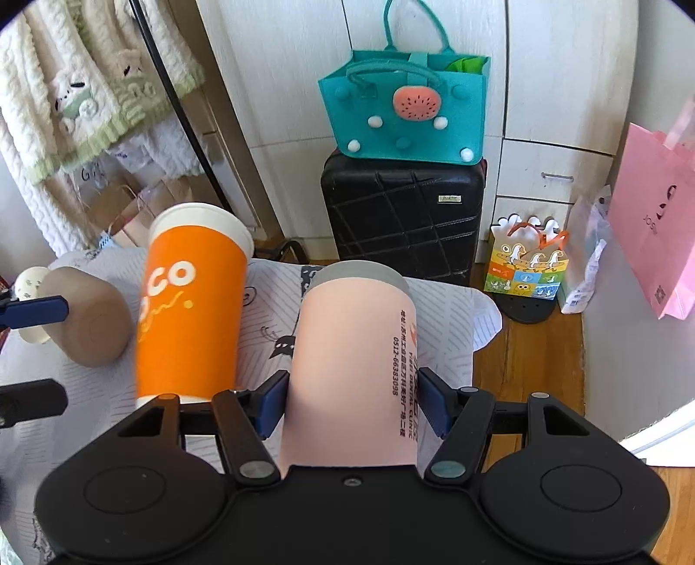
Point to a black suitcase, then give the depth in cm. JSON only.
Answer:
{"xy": [404, 213], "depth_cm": 66.7}

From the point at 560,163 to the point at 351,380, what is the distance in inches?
34.95

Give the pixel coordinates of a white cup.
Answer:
(28, 283)

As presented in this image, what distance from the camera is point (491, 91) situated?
0.577m

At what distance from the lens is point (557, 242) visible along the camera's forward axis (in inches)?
29.69

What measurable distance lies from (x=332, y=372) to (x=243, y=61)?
837 millimetres

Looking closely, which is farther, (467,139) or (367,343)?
(467,139)

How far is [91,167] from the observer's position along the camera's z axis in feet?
3.334

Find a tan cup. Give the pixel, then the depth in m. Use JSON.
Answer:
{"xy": [87, 322], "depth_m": 0.189}

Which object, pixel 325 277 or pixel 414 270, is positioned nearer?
pixel 325 277

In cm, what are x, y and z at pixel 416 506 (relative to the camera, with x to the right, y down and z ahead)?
(1.2, 3.5, 4.7)

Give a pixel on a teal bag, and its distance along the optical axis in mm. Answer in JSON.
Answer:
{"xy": [404, 104], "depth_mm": 459}

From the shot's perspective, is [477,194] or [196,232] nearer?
[196,232]

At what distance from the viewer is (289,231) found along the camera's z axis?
1.109 metres

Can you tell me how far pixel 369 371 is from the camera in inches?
4.61

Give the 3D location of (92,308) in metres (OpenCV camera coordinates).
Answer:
(-0.199, 0.004, 0.192)

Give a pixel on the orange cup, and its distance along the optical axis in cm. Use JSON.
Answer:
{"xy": [191, 304], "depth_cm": 16.5}

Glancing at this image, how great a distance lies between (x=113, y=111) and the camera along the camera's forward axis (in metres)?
0.464

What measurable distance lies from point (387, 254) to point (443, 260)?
5.40 inches

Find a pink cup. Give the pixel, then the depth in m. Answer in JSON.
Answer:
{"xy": [354, 361], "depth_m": 0.119}

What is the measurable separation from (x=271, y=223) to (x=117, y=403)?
1.153 meters

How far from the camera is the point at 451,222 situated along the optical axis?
66.3 centimetres

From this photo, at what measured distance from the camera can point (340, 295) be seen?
0.446 feet
